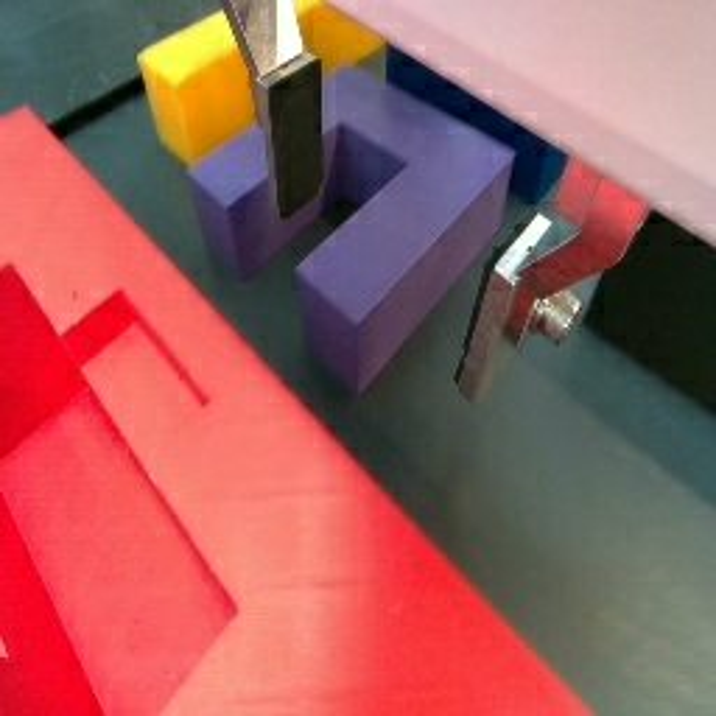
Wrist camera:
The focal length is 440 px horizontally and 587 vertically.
Operator: What's the camera depth reading for the surface at (239, 549)?
Robot: ~82mm
Operator: Tell me if the surface at (563, 286) is beyond 60mm from the camera.
Robot: yes
Operator: How far back from the lens is the surface at (583, 507)?
Robot: ~141mm
Operator: The surface at (390, 177) is how far from the camera?
Robot: ~194mm
Operator: what is distance of the surface at (359, 337) to the camera
Robot: ~145mm
Operator: Need depth of the surface at (23, 197) from the camera.
Robot: ~136mm
Operator: how far between the surface at (583, 507) and the surface at (359, 337)
Robot: ~83mm
Operator: Please compute the straight-line distance between the surface at (23, 197) and the surface at (485, 423).
Robot: ~162mm
